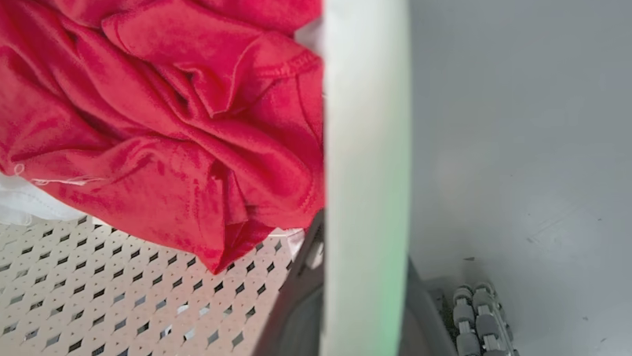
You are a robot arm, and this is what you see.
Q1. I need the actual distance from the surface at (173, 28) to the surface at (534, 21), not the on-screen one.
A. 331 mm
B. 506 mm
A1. A

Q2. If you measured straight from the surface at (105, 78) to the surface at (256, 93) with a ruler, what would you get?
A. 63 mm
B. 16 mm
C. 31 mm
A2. A

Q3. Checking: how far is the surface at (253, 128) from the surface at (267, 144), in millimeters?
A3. 9 mm.

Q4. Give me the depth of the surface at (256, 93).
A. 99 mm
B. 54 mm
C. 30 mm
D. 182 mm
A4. D

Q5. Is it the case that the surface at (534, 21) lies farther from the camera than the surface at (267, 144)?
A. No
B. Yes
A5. B

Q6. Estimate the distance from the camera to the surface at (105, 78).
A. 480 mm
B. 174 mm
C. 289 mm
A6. B

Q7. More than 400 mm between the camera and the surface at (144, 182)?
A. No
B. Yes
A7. A

